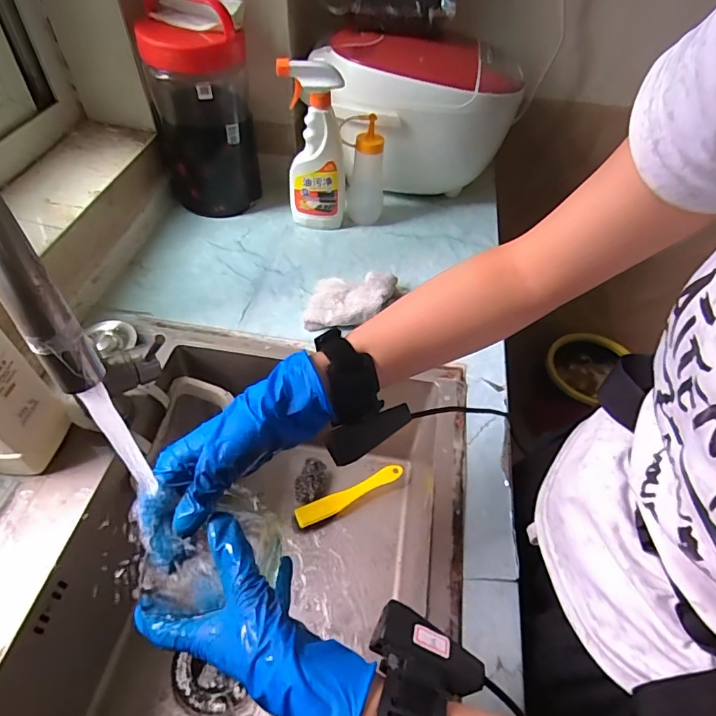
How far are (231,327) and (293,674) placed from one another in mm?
482

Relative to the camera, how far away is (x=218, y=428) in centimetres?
33.4

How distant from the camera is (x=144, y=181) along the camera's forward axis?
0.79 metres

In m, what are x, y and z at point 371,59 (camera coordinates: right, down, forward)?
(0.021, -0.475, 0.757)

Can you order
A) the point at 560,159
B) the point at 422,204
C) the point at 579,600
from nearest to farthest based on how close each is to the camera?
the point at 579,600 → the point at 422,204 → the point at 560,159

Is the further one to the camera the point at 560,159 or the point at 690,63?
the point at 560,159

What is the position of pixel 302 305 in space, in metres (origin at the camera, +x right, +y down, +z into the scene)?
(-0.083, -0.079, 0.708)

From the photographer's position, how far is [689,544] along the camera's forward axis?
0.24 m

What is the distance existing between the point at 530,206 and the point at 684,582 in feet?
3.63

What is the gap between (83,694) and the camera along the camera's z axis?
52.8 cm

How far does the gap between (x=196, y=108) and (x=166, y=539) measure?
65.6cm

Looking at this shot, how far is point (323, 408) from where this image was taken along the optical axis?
34.9cm

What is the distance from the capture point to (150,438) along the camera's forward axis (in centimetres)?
57.7

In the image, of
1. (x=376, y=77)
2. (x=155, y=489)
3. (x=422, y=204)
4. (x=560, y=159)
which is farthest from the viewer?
(x=560, y=159)

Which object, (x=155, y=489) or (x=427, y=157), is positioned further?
(x=427, y=157)

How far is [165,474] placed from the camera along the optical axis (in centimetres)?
33.2

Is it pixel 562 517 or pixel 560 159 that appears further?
pixel 560 159

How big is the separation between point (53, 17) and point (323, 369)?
29.30 inches

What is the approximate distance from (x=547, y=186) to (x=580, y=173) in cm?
9.9

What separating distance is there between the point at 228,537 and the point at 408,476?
0.45 m

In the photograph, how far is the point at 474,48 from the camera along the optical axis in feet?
2.71

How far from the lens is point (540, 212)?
1247 mm

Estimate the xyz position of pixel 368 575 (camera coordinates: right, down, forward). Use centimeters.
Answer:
(1.4, 29.6, 65.0)
